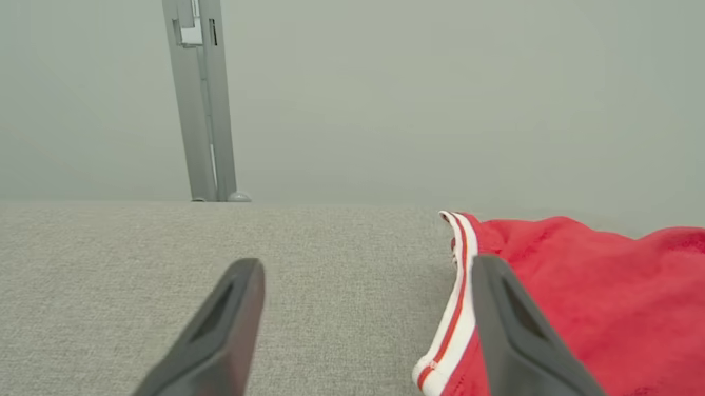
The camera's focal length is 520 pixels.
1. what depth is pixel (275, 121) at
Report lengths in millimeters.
736 millimeters
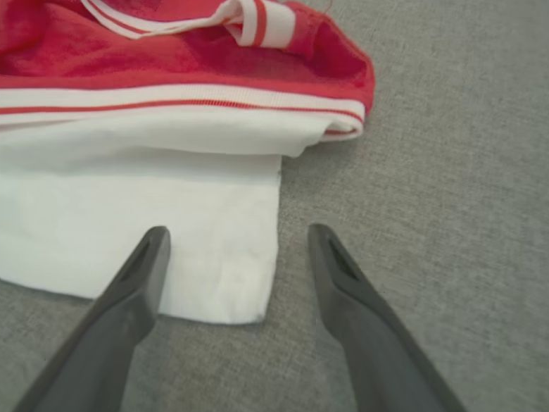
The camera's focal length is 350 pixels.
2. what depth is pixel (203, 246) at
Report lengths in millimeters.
104 millimeters
